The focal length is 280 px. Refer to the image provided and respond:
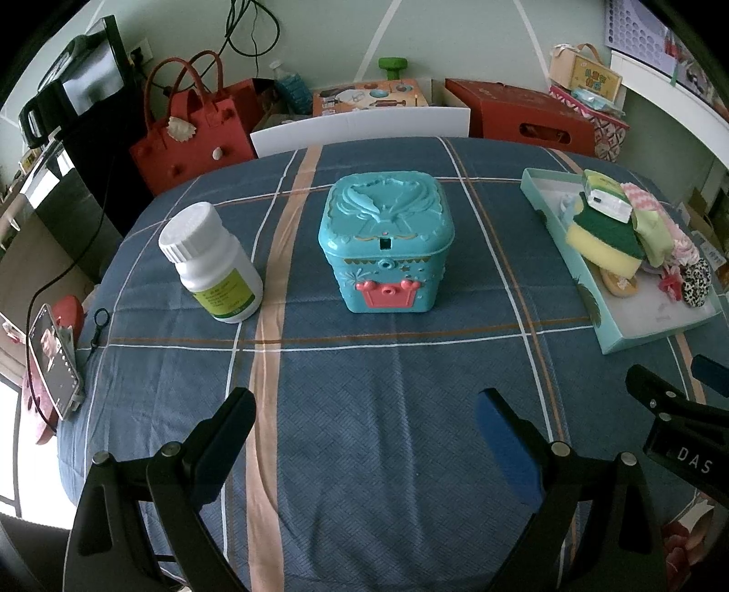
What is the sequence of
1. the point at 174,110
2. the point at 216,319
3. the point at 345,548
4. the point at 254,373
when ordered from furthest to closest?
1. the point at 174,110
2. the point at 216,319
3. the point at 254,373
4. the point at 345,548

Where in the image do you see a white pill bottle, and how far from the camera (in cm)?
(209, 269), 18.1 cm

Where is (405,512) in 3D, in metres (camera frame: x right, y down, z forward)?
(0.026, 0.124, 0.141)

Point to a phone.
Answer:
(53, 359)

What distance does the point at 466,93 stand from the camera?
443mm

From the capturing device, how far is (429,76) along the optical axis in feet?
1.745

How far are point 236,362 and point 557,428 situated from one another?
0.253 meters

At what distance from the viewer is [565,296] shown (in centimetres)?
20.4

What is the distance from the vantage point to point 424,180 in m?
0.175

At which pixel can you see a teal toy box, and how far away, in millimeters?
(387,238), 150 millimeters

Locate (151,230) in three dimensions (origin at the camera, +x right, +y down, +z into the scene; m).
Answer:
(-0.333, -0.130, 0.334)

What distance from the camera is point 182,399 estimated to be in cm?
19.6

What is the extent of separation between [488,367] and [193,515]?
0.630ft

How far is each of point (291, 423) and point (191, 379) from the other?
4.10 inches

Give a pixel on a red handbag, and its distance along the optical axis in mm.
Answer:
[191, 127], 381 mm

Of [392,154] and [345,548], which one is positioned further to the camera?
[392,154]

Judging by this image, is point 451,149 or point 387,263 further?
point 451,149

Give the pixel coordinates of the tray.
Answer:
(638, 337)

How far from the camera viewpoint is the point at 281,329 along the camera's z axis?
0.223m

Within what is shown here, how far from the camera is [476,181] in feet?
0.989

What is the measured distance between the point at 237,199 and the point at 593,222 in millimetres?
413

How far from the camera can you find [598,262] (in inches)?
6.73
